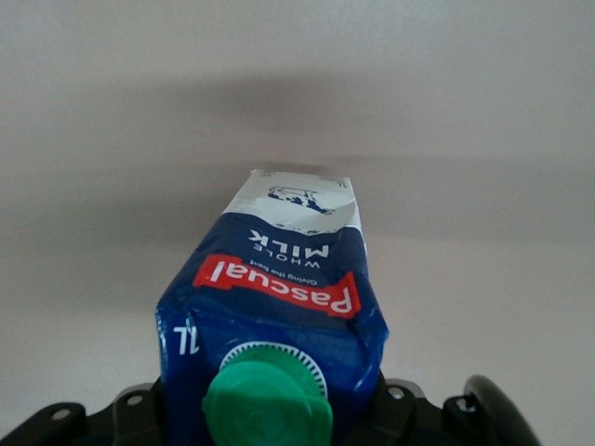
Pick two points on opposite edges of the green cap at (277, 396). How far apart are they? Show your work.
True size ≈ 3.2 cm
Edge pixels: (204, 396), (323, 396)
Size in pixels = 323 − 204 = 119 px
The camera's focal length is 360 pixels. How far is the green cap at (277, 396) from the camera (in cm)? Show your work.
Distance = focal length × true size / size in pixels = 360 × 3.2 / 119 = 9.7 cm
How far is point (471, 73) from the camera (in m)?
0.29
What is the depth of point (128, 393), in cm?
11.1
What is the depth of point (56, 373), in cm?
48.2
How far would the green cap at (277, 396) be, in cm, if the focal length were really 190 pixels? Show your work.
Distance = focal length × true size / size in pixels = 190 × 3.2 / 119 = 5.1 cm
